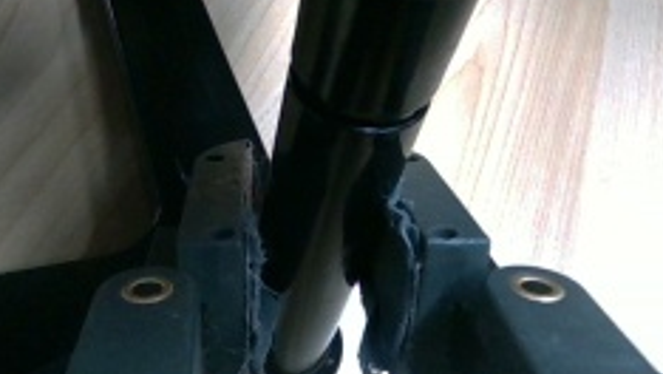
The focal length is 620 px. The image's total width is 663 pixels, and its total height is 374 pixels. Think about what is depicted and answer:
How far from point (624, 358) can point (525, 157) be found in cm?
12.1

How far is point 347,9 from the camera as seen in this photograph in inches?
2.63

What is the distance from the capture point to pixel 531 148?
7.31 inches

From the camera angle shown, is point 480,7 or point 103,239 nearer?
point 103,239

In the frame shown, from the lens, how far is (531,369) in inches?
2.55

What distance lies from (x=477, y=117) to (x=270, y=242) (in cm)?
11.4

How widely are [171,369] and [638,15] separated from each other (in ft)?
0.785

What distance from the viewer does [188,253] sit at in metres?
0.078

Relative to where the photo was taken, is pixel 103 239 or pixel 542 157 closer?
pixel 103 239

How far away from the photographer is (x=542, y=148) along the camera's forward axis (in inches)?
7.35

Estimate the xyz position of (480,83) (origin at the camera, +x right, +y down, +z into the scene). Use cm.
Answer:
(4.6, -3.2, 20.0)

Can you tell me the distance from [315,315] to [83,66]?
0.379 ft

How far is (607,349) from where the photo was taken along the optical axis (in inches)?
2.68

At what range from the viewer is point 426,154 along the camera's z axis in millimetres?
176

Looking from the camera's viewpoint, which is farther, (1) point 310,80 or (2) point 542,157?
(2) point 542,157

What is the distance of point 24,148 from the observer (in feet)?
0.489

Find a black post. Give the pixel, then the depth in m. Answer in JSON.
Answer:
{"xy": [347, 157], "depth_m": 0.079}

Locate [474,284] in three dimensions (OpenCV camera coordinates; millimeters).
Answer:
(18, 13, 82)
